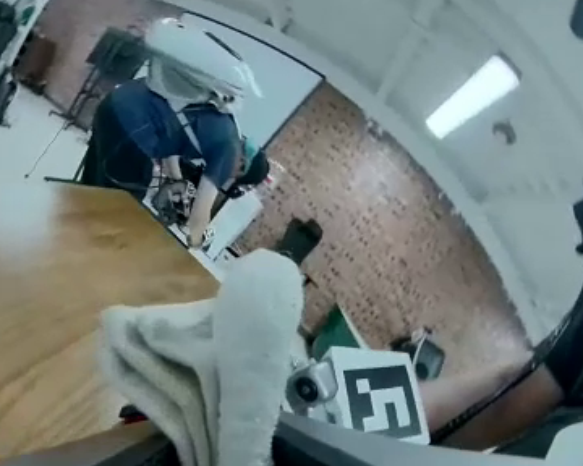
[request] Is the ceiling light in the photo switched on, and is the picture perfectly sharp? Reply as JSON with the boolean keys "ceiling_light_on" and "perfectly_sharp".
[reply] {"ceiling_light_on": true, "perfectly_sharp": false}
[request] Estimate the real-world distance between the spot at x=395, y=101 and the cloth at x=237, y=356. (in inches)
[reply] ~145.5 inches
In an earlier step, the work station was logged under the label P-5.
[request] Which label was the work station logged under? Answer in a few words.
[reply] Label P-5
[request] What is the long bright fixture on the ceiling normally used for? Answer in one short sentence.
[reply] It is normally used to light up the room.
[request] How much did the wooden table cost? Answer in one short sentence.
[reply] The photo can't show what the table cost, so I can't tell.
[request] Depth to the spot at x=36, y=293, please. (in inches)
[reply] ~7.4 inches
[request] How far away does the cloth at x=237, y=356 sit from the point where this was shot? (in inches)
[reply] ~2.8 inches
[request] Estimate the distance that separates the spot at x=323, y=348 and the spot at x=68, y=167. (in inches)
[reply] ~134.3 inches
